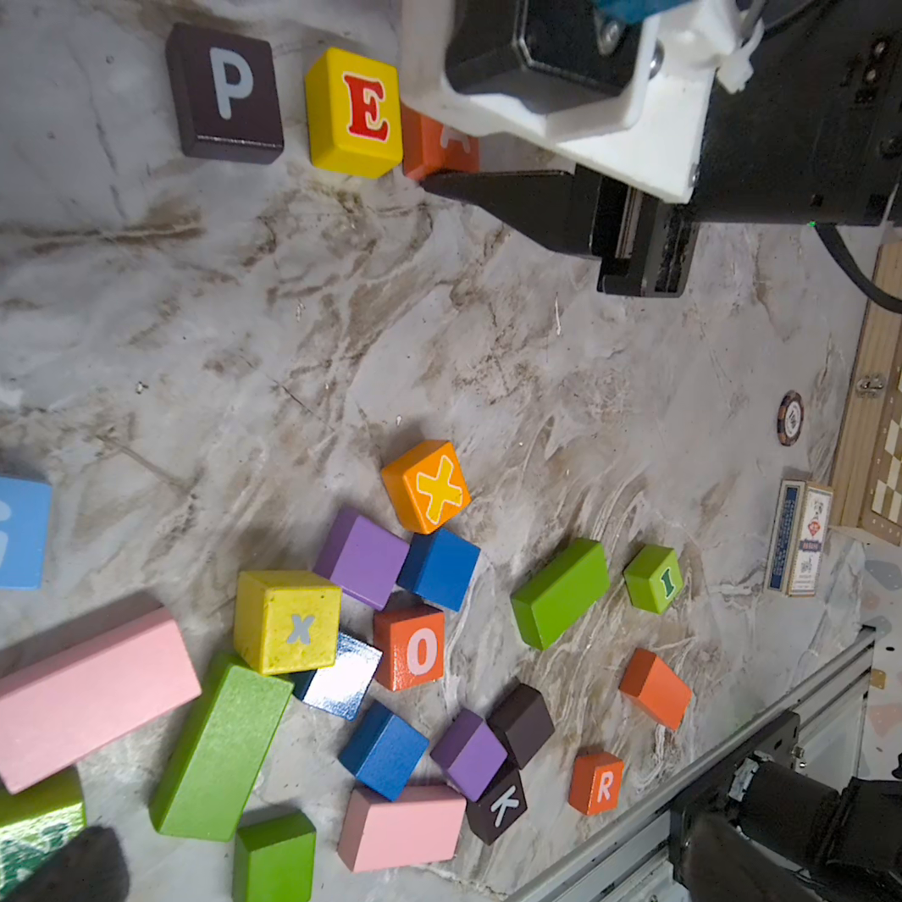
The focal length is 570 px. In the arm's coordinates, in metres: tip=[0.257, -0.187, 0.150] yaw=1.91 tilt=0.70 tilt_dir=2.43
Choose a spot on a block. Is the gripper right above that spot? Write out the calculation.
Block: at (61, 707)
Spot straight below the gripper: (190, 638)
Error right in the picture ≈ -0.038 m
Error up in the picture ≈ -0.013 m
Picture right, in the arm's axes = (cos(yaw), sin(yaw)) = (cos(1.91), sin(1.91)) = (-0.333, 0.943)
Picture up, in the arm's axes = (-sin(yaw), cos(yaw)) = (-0.943, -0.333)
Move = error right × picture right + error up × picture up = -0.038 × (-0.333, 0.943) + (-0.013) × (-0.943, -0.333) = (0.025, -0.032) m
Target = tip + move = (0.257, -0.187) + (0.025, -0.032) = (0.282, -0.219) m
Length of the move = √(0.025² + (-0.032)²) = 0.041 m
Lined up (within 0.02 m)? 0.041 ≥ 0.02, so no
